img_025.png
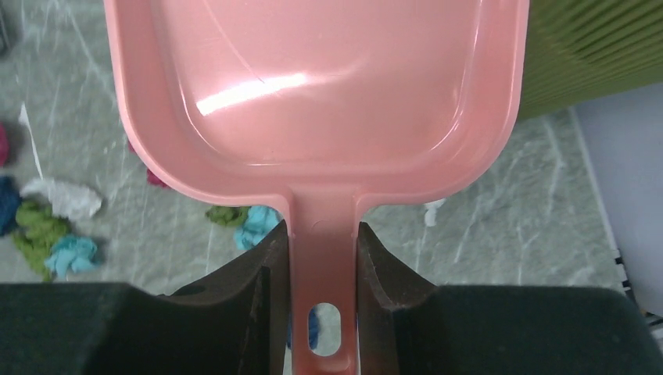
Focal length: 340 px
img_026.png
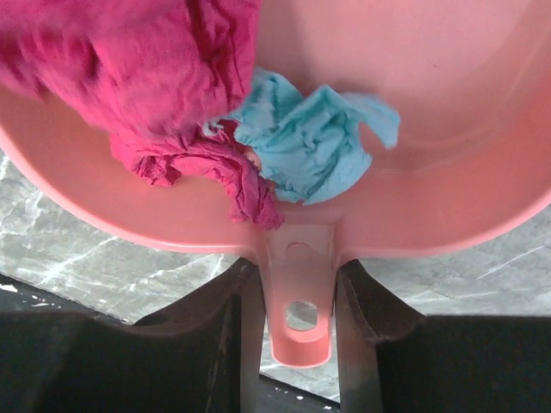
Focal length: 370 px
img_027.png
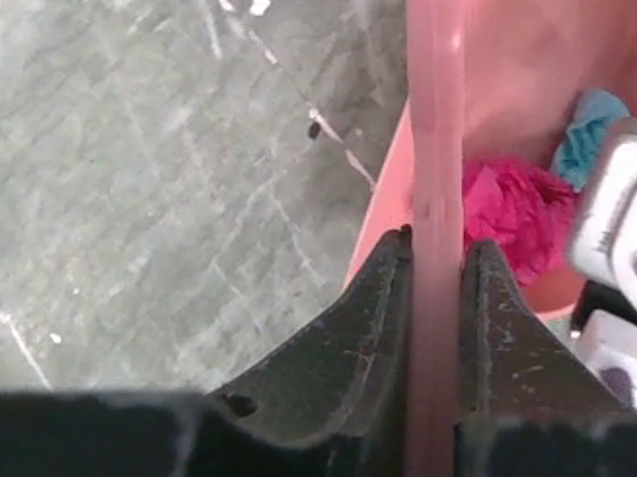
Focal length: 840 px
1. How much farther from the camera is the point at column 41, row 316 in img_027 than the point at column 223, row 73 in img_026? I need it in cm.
25.0 cm.
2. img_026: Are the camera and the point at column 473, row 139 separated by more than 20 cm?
Nope.
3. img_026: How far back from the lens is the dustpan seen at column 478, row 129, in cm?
11.1 cm.
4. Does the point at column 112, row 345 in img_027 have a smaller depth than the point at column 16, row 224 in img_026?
Nope.
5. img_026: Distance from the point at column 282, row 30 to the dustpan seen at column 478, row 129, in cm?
6.7 cm.
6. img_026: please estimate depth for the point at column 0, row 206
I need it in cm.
15.4 cm.
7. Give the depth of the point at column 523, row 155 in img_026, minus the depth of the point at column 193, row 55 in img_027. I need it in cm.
-20.4 cm.
